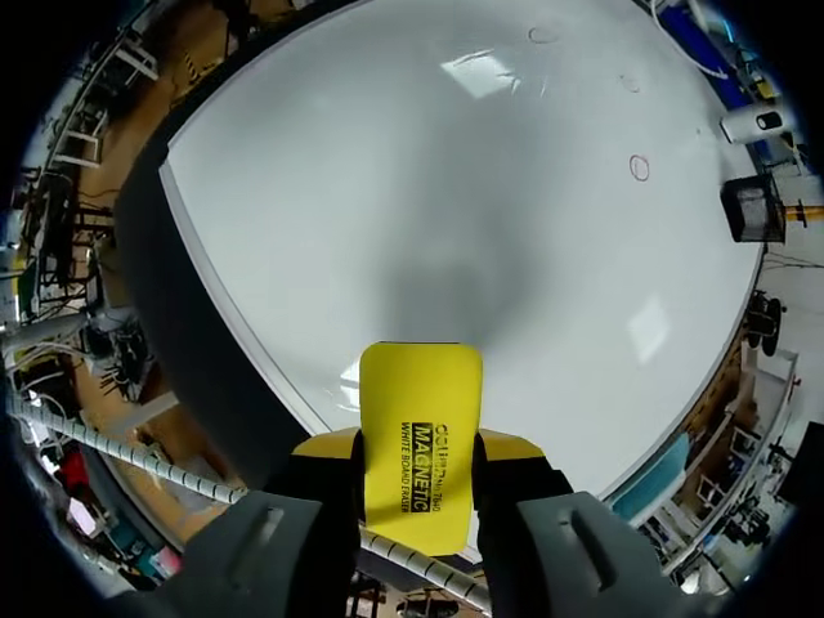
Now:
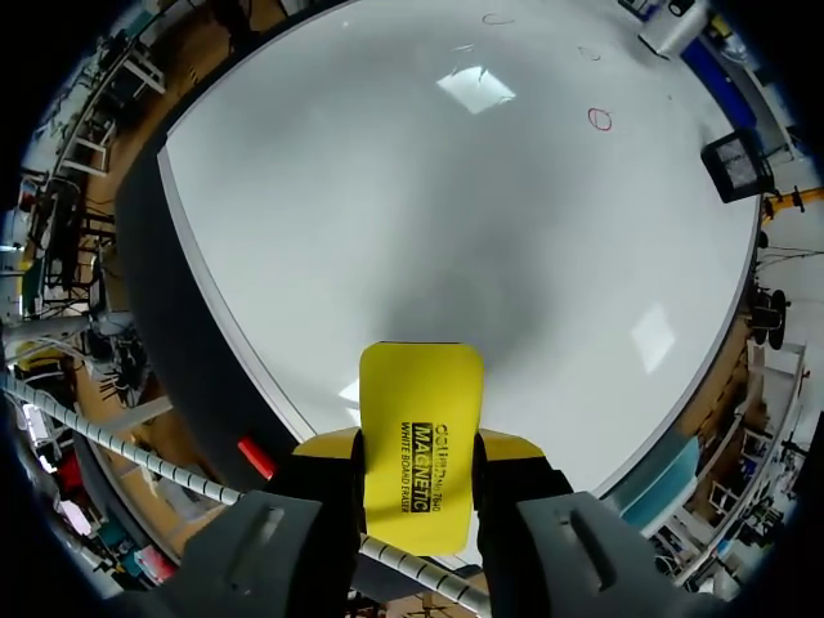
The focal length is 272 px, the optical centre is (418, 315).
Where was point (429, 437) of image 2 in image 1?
moved
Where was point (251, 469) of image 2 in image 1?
hidden
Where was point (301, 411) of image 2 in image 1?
hidden
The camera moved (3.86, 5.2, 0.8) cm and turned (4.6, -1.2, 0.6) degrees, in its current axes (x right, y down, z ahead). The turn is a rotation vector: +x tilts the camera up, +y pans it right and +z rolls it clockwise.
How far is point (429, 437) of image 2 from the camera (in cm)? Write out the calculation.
Match in image 1: it moved, so can't triangulate
Depth by eye ~ 9.2 cm
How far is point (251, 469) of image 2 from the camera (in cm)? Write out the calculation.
Match in image 1: hidden, so can't triangulate
Depth by eye ~ 17.7 cm
